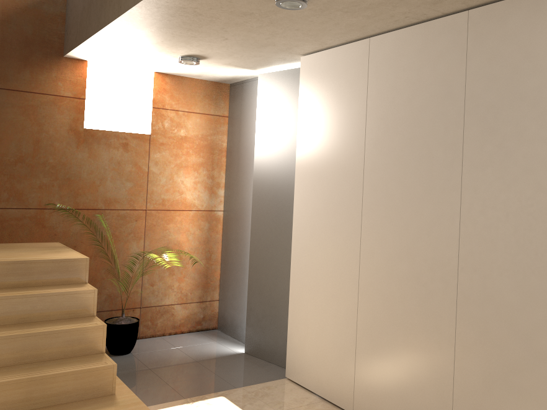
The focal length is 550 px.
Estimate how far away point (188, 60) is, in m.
4.559
